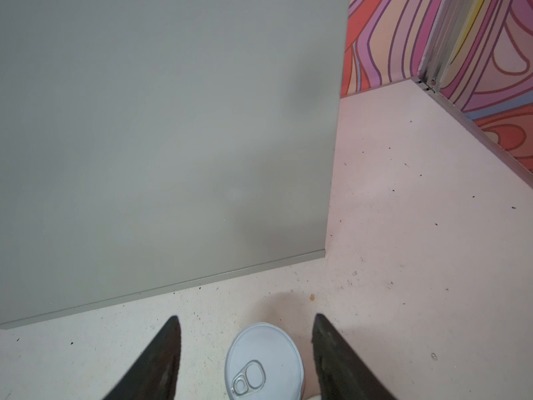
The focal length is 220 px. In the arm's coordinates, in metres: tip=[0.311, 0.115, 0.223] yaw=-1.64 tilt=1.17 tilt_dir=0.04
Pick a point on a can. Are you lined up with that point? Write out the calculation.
Can: at (265, 360)
Where the gripper would land, going straight down: (282, 363)
Gap right in the image ≈ -0.016 m
Gap up in the image ≈ 0.003 m
Image right, in the arm's axes = (cos(yaw), sin(yaw)) = (cos(-1.64), sin(-1.64)) = (-0.069, -0.998)
Image up, in the arm's axes = (-sin(yaw), cos(yaw)) = (0.998, -0.069)
Move = gap right · image right + gap up · image up = -0.016 · (-0.069, -0.998) + 0.003 · (0.998, -0.069) = (0.004, 0.016) m
Goal = tip + move = (0.311, 0.115) + (0.004, 0.016) = (0.315, 0.131) m
Length of the move = √(0.004² + 0.016²) = 0.016 m
Lined up (within 0.02 m)? 0.016 < 0.02, so yes
